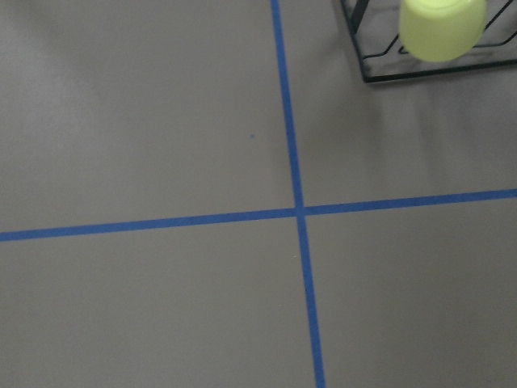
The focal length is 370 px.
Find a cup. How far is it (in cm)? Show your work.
Position in the image: (439, 30)
Opposite edges: (399, 31), (483, 31)
Apparent span = 483 - 399 = 84 px
Physical span ≈ 7.4 cm
Distance from the camera = focal length × physical span / apparent span = 370 × 7.4 / 84 = 32.6 cm
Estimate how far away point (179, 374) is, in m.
0.396
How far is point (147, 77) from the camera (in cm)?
43.8
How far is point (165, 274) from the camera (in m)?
0.409
